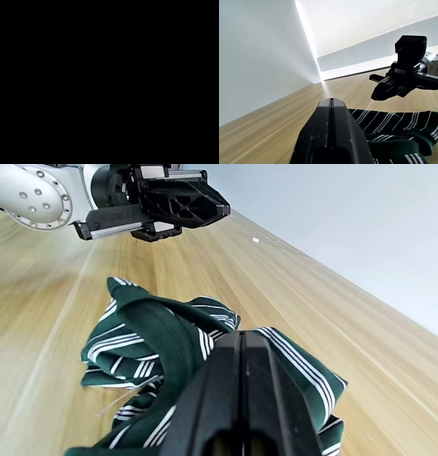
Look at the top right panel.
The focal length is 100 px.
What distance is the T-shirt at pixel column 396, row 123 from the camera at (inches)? 8.0 inches
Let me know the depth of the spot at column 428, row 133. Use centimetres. 17.0 centimetres
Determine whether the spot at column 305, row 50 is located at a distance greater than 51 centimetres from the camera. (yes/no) yes
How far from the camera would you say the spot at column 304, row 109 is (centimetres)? 45.5 centimetres
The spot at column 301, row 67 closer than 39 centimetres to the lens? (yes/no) no
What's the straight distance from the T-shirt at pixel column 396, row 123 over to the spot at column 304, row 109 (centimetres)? 35.2 centimetres
